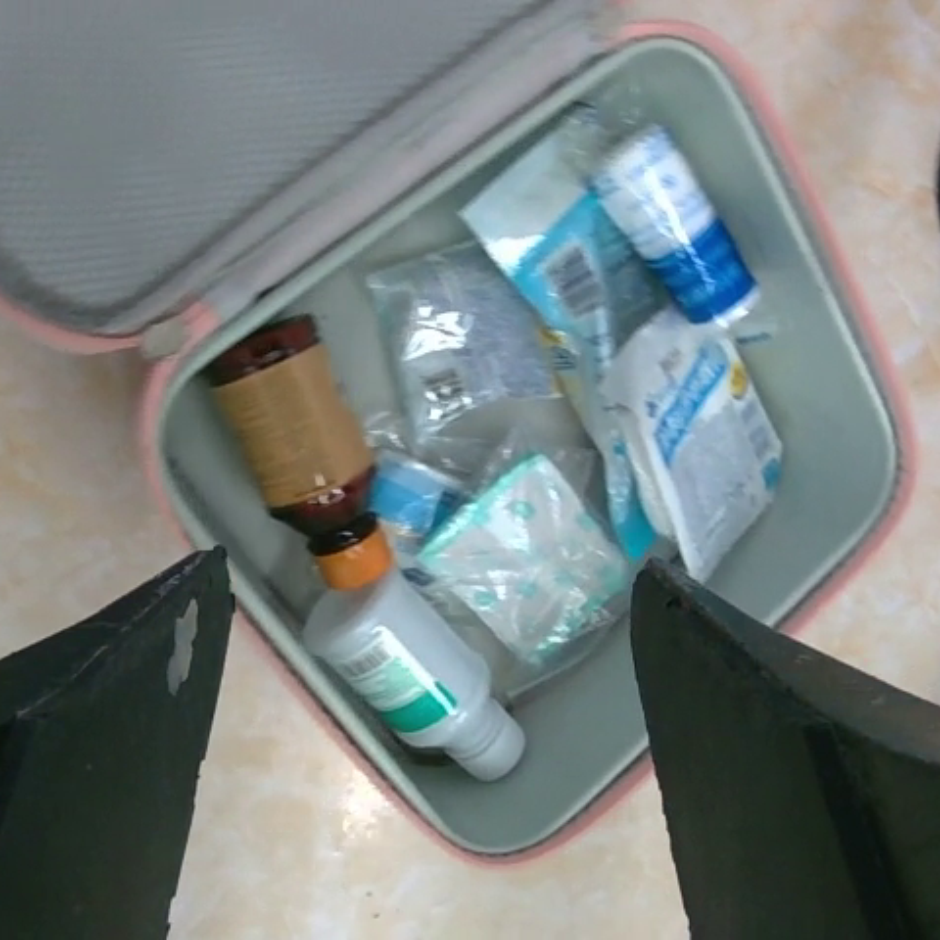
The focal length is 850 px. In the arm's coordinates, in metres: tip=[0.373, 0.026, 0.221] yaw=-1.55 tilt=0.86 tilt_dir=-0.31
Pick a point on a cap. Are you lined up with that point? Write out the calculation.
Cap: pixel (349, 549)
Spot straight below the gripper: (260, 494)
Error right in the picture ≈ 0.032 m
Error up in the picture ≈ -0.020 m
Picture right, in the arm's axes = (cos(yaw), sin(yaw)) = (cos(-1.55), sin(-1.55)) = (0.021, -1.000)
Picture up, in the arm's axes = (-sin(yaw), cos(yaw)) = (1.000, 0.021)
Move = error right × picture right + error up × picture up = 0.032 × (0.021, -1.000) + (-0.020) × (1.000, 0.021) = (-0.019, -0.032) m
Target = tip + move = (0.373, 0.026) + (-0.019, -0.032) = (0.354, -0.006) m
Distance to move = √((-0.019)² + (-0.032)²) = 0.037 m
Lined up (within 0.02 m)? 0.037 ≥ 0.02, so no
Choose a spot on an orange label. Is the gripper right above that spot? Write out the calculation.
Orange label: pixel (296, 425)
Spot straight below the gripper: (260, 494)
Error right in the picture ≈ 0.010 m
Error up in the picture ≈ 0.025 m
Picture right, in the arm's axes = (cos(yaw), sin(yaw)) = (cos(-1.55), sin(-1.55)) = (0.021, -1.000)
Picture up, in the arm's axes = (-sin(yaw), cos(yaw)) = (1.000, 0.021)
Move = error right × picture right + error up × picture up = 0.010 × (0.021, -1.000) + 0.025 × (1.000, 0.021) = (0.025, -0.009) m
Target = tip + move = (0.373, 0.026) + (0.025, -0.009) = (0.398, 0.017) m
Distance to move = √(0.025² + (-0.009)²) = 0.027 m
Lined up (within 0.02 m)? 0.027 ≥ 0.02, so no
